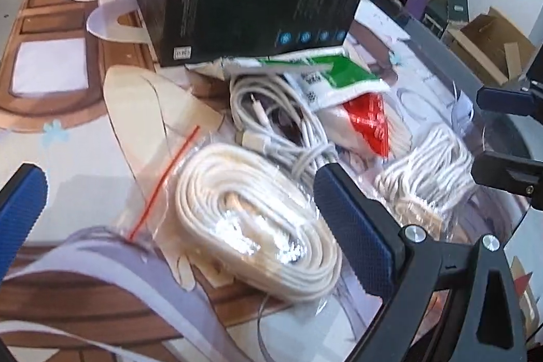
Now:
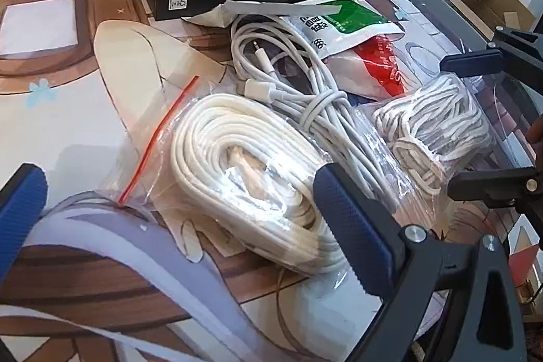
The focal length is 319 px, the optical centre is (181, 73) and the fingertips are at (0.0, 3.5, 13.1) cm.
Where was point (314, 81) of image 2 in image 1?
[305, 134]
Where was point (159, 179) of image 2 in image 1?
[164, 219]
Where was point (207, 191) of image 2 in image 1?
[204, 230]
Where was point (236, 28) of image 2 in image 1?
[235, 81]
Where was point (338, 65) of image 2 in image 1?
[327, 118]
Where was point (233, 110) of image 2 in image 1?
[231, 159]
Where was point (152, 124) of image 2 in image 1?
[158, 170]
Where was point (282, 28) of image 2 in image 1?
[278, 83]
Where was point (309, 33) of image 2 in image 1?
[303, 85]
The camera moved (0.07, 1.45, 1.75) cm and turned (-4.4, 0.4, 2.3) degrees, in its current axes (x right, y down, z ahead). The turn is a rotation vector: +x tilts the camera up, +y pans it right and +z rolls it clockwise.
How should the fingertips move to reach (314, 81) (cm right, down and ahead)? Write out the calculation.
In image 1: (305, 134)
Lens distortion: too large to triangulate
Estimated depth: about 15.0 cm
Right of the camera: about 6.6 cm
Down from the camera: about 0.4 cm
From the fingertips = (right, down, depth) - fingertips = (6.6, 0.4, 15.0) - (0.0, 3.5, 13.1) = (6.6, -3.1, 1.9) cm
Is that point where the fingertips would close? no
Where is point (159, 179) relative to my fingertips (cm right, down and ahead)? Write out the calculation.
In image 1: (164, 219)
Lens distortion: too large to triangulate
Estimated depth: about 13.3 cm
Right of the camera: about -0.9 cm
Down from the camera: about 4.6 cm
From the fingertips = (right, down, depth) - fingertips = (-0.9, 4.6, 13.3) - (0.0, 3.5, 13.1) = (-0.9, 1.1, 0.2) cm
Is that point where the fingertips would close? maybe
